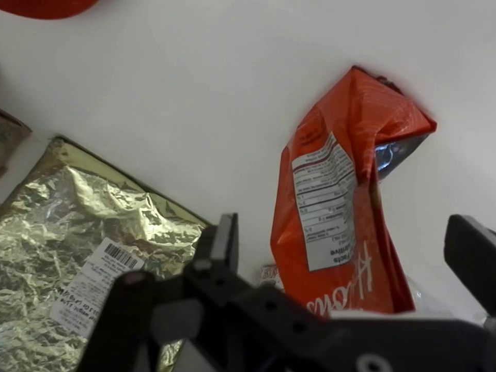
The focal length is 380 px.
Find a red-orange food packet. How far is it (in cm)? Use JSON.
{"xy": [331, 242], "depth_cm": 23.1}
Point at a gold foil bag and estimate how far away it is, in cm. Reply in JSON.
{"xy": [76, 204], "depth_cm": 47.2}
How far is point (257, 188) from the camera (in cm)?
41.0
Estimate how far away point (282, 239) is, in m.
0.248
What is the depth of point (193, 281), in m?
0.109
